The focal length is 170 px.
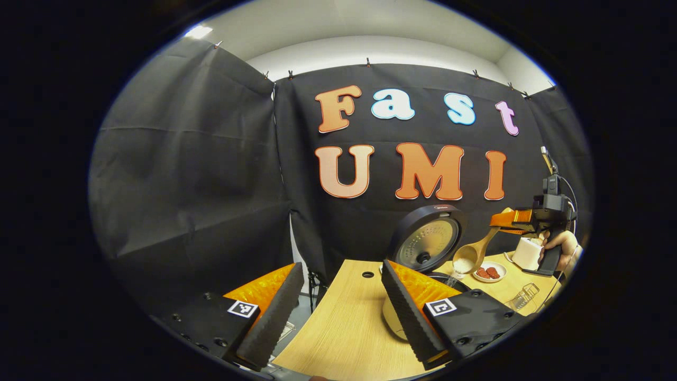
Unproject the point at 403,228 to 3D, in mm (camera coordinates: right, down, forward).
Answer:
(144, 90, 351)

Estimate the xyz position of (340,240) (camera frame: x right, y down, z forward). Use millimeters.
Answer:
(12, 329, 989)

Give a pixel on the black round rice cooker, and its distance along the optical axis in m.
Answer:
[427, 243], 0.386 m

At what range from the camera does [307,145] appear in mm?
954

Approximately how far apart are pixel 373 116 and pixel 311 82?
509 mm

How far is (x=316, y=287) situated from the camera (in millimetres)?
1178

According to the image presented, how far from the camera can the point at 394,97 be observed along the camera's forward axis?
76.0cm

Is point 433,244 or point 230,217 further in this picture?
point 230,217

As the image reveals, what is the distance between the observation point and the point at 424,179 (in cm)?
76.1

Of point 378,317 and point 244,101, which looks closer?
point 378,317

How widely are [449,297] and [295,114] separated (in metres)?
1.134

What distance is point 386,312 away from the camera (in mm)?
354

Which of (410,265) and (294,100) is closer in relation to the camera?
(410,265)

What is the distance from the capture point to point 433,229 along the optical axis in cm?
36.4

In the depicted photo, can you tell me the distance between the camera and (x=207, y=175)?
49.7 cm

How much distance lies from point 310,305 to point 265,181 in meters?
1.248

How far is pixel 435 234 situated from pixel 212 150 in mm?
834

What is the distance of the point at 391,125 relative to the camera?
784 millimetres
